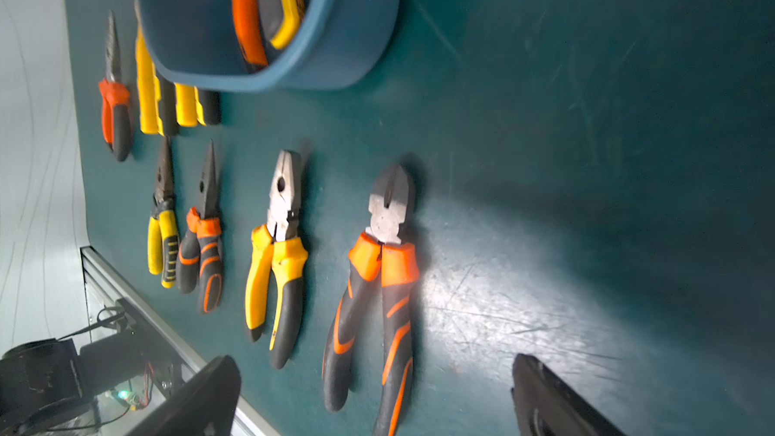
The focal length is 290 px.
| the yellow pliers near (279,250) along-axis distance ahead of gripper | 0.111 m |
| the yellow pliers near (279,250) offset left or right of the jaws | 0.065 m to the left |
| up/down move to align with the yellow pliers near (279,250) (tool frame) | 0.029 m down |
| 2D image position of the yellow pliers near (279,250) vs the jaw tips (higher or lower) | higher |
